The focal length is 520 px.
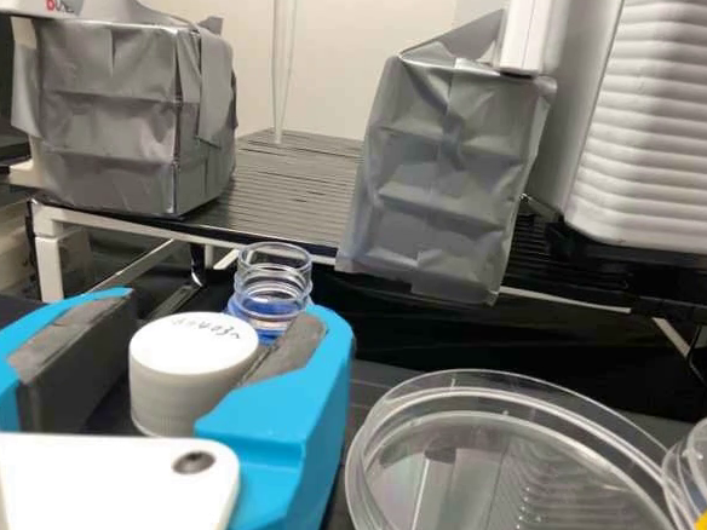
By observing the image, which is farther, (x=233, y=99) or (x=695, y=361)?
(x=695, y=361)

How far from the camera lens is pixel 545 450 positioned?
0.547ft

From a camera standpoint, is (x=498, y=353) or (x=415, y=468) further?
(x=498, y=353)

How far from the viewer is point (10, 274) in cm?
39.2

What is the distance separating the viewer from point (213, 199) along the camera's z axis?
40.9 cm

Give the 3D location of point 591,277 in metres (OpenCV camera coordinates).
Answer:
(0.149, 0.008, 0.329)

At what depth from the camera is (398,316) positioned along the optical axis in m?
0.58

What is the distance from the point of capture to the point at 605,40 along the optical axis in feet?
0.87

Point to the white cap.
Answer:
(185, 339)

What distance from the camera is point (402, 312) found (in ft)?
1.91

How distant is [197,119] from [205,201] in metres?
0.06

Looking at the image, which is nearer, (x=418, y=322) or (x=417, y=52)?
(x=417, y=52)

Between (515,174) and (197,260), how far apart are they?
0.46 meters

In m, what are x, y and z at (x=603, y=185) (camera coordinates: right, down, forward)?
(0.122, -0.039, 0.257)

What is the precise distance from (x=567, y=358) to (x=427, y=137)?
14.74 inches

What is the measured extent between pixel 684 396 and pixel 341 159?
0.45 metres

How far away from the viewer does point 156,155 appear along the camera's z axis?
0.33 meters

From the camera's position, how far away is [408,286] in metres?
0.32
